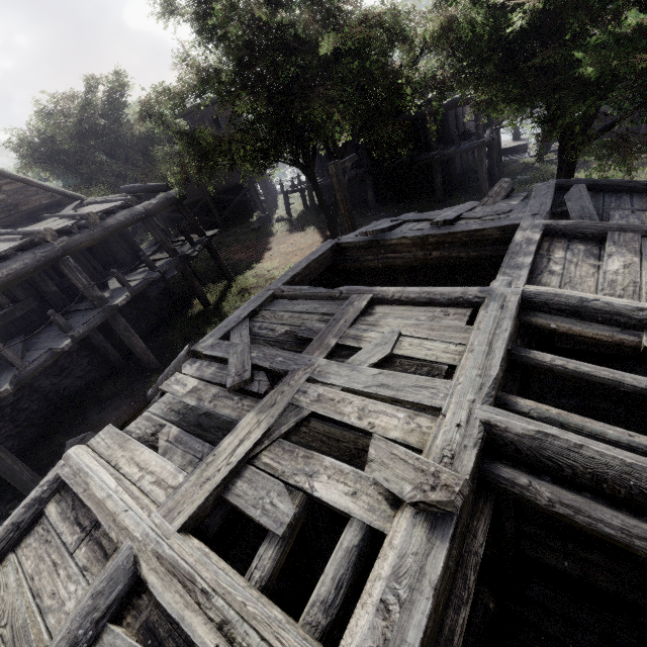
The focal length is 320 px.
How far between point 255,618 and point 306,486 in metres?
1.02

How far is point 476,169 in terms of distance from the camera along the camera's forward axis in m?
22.8

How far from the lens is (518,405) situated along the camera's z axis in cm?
326

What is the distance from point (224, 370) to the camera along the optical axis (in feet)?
16.8

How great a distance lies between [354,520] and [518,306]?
10.8ft

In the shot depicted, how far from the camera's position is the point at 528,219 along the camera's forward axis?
232 inches

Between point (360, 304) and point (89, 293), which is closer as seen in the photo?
point (360, 304)

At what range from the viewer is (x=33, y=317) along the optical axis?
10727 millimetres

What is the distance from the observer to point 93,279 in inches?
509

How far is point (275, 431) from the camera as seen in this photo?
372 centimetres

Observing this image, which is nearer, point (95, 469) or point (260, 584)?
point (260, 584)

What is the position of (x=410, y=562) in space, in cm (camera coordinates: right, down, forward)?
(60, 164, 222)

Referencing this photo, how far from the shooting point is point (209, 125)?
25.2 meters

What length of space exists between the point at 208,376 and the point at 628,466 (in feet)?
16.2

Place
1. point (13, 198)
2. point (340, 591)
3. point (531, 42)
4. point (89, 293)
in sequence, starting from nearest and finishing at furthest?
point (340, 591)
point (531, 42)
point (89, 293)
point (13, 198)

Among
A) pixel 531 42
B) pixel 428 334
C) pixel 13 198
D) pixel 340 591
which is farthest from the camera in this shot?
pixel 13 198

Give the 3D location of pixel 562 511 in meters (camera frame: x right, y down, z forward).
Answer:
(1.87, 1.47, 2.53)

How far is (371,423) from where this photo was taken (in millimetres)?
3404

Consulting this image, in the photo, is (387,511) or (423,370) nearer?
(387,511)

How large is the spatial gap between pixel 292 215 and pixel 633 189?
22115mm

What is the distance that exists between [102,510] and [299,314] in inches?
151

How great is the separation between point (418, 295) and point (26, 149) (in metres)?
28.0

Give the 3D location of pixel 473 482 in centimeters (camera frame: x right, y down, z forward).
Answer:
(126, 133, 271)
